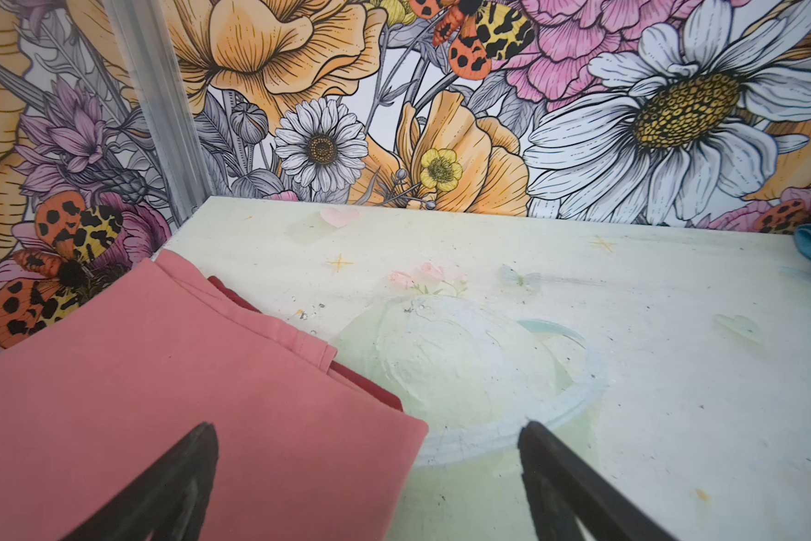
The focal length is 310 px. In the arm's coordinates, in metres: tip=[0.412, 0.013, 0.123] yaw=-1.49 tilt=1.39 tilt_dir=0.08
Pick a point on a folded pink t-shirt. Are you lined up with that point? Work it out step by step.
Folded pink t-shirt: at (130, 406)
Spot straight below the gripper: (362, 511)
Error right in the image ≈ -0.120 m
Error up in the image ≈ 0.044 m
Image right, in the arm's axes = (cos(yaw), sin(yaw)) = (cos(-1.49), sin(-1.49)) = (0.081, -0.997)
Image up, in the arm's axes = (-sin(yaw), cos(yaw)) = (0.997, 0.081)
Move = error right × image right + error up × image up = -0.120 × (0.081, -0.997) + 0.044 × (0.997, 0.081) = (0.034, 0.123) m
Target = tip + move = (0.412, 0.013) + (0.034, 0.123) = (0.446, 0.136) m
Distance to move = √(0.034² + 0.123²) = 0.128 m
Lined up (within 0.02 m)? 0.128 ≥ 0.02, so no
